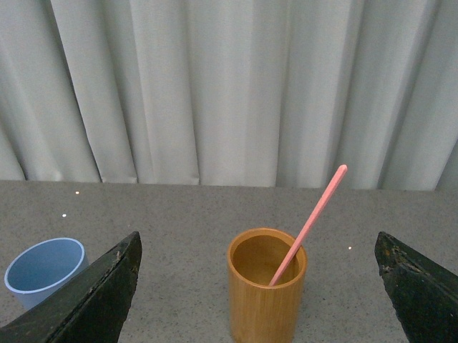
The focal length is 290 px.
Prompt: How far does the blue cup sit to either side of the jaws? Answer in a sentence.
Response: Seen from the wrist camera, the blue cup is offset from the fingertips by 238 mm to the left.

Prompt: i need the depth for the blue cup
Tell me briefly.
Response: The depth of the blue cup is 355 mm.

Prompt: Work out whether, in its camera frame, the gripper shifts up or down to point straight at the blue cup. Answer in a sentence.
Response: In image space, the end effector points at the blue cup after moving down.

